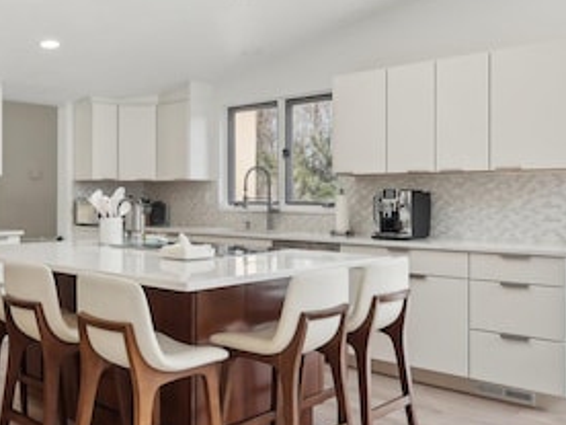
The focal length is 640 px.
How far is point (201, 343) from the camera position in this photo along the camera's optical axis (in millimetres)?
2507

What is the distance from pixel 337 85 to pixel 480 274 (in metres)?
1.73

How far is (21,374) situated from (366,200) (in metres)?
3.05

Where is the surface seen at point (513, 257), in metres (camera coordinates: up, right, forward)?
(-0.25, 1.27, 3.80)

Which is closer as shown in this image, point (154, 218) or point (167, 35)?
point (167, 35)

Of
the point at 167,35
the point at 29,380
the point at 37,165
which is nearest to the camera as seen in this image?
the point at 29,380

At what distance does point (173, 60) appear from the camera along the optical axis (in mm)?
5257

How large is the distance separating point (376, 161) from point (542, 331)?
154 cm

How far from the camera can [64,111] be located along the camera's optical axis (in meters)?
6.04

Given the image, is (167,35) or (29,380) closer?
(29,380)

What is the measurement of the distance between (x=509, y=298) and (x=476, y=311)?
8.0 inches

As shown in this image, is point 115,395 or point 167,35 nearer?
point 115,395

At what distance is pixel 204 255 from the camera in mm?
2911

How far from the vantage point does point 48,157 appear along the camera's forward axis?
599 cm

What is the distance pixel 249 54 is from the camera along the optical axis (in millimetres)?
5399

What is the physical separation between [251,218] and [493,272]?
7.92ft

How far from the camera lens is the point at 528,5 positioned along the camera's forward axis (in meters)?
4.31

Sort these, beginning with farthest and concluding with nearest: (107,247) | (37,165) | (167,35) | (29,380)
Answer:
(37,165)
(167,35)
(107,247)
(29,380)

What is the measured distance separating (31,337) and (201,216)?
3.62 meters

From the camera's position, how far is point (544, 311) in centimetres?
372

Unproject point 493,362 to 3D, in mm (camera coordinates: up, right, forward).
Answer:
(-858, 1184, 3884)

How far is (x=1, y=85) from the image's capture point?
515 cm

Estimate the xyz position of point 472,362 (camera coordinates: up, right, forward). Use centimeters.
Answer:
(-88, 109, 395)
